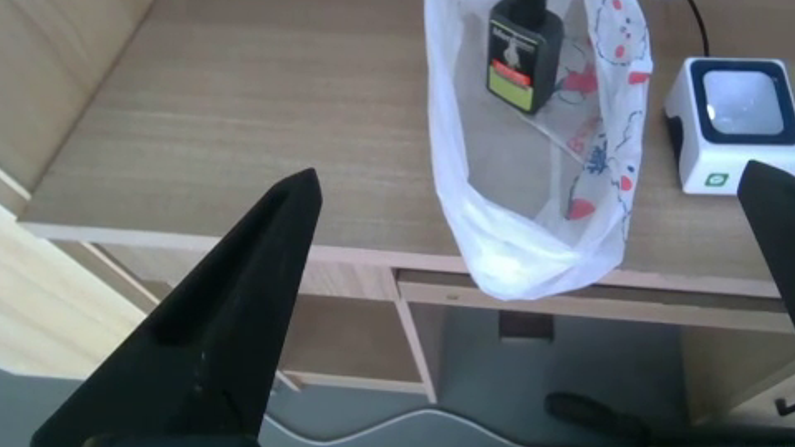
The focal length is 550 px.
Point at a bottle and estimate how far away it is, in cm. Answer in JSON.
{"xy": [522, 24], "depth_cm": 44.8}
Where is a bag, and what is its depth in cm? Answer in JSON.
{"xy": [534, 186], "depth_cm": 47.7}
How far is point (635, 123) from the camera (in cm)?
41.5
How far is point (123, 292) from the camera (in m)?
0.614
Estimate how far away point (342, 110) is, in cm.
52.3
